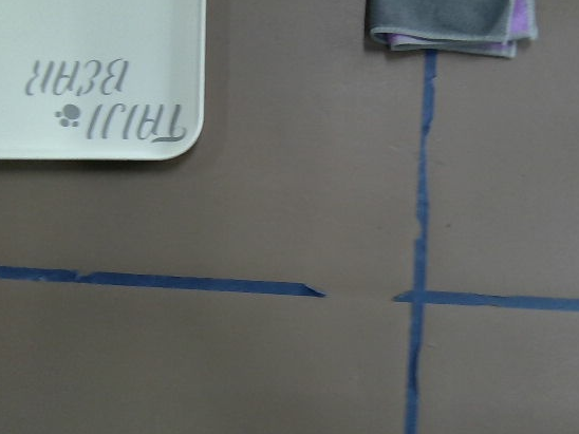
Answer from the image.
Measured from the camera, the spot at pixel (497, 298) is 39.0 cm away.
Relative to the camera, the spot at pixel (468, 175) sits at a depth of 39.8 cm.
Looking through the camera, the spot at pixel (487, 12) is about 39.7 cm away.
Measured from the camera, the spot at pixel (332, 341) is 38.4 cm away.
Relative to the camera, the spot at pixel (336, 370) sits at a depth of 38.2 cm.
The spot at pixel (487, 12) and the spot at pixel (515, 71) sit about 5.3 cm from each other.
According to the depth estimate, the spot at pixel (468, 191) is 39.7 cm from the camera.
